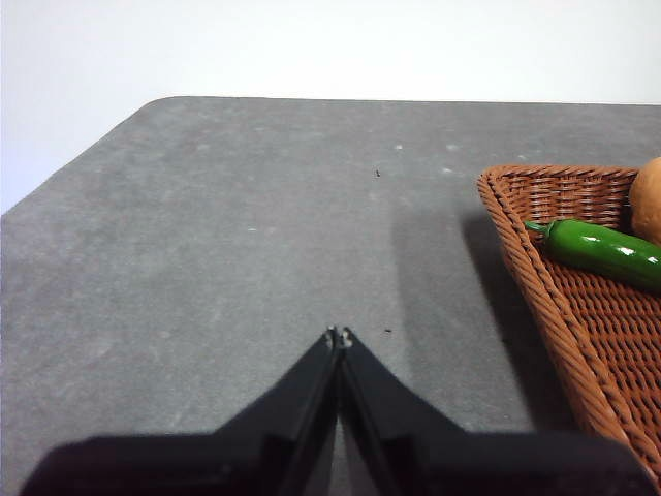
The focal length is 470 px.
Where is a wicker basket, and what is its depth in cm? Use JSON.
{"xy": [537, 280], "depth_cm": 24.4}
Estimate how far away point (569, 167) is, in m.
0.365
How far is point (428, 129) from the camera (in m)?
0.623
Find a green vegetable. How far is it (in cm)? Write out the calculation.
Position in the image: (604, 251)
Edges: (588, 271), (603, 226)
Size in pixels = √((603 - 588)² + (271 - 226)²) = 47 px
Physical size ≈ 3.2 cm
Distance from the camera = focal length · physical size / size in pixels = 470 · 3.2 / 47 = 32.0 cm
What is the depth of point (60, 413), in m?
0.246
